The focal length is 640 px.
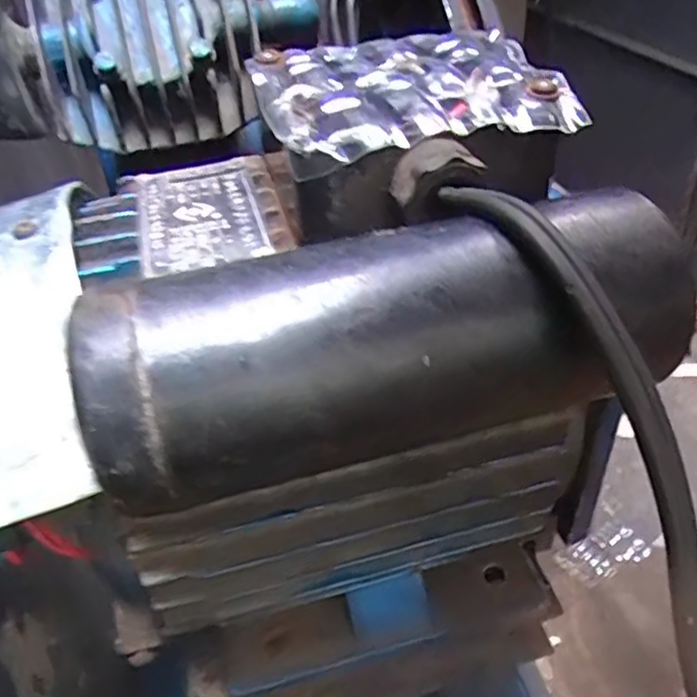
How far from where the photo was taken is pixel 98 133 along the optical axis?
336 millimetres

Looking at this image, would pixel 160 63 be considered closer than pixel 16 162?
Yes

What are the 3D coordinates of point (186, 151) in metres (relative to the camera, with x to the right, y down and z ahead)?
(-0.089, -0.107, 0.348)

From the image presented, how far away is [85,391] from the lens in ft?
0.42

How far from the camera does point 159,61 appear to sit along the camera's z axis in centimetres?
32.0

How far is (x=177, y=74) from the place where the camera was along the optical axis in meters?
0.32

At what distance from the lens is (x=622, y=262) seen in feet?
0.48

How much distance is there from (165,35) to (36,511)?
0.26 metres

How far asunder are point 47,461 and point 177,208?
0.10 meters

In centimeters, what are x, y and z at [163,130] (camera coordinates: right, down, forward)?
(-9.8, -11.6, 33.9)

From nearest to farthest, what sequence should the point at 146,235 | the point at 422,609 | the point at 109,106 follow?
the point at 146,235
the point at 422,609
the point at 109,106

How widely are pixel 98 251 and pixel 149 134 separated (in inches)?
6.19

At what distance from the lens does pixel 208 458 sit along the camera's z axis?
5.32 inches

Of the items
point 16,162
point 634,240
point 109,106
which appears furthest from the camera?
point 16,162

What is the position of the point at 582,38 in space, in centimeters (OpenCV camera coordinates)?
(54.4, -72.2, 148.8)

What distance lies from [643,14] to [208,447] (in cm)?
174.0

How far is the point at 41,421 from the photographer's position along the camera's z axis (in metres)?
0.17

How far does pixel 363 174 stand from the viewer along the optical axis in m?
0.18

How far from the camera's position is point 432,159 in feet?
0.57

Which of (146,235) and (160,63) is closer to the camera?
(146,235)

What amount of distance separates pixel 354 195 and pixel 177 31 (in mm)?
201

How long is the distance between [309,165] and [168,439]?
8.5 centimetres
